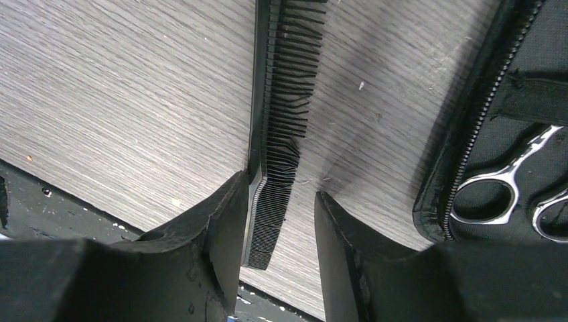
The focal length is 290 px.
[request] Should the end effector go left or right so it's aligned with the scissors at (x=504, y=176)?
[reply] That's right.
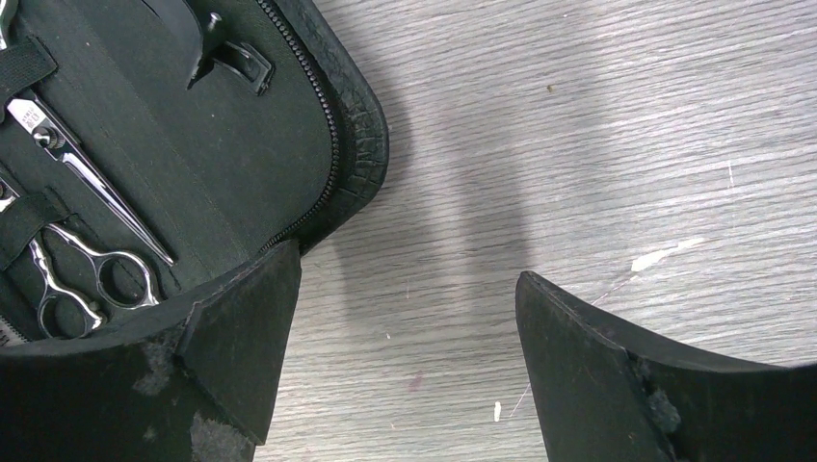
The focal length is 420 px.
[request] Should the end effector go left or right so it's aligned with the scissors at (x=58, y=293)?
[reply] That's left.
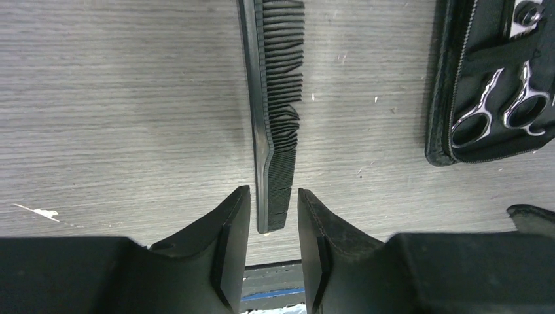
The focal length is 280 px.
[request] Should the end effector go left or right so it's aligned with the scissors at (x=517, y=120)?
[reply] That's right.
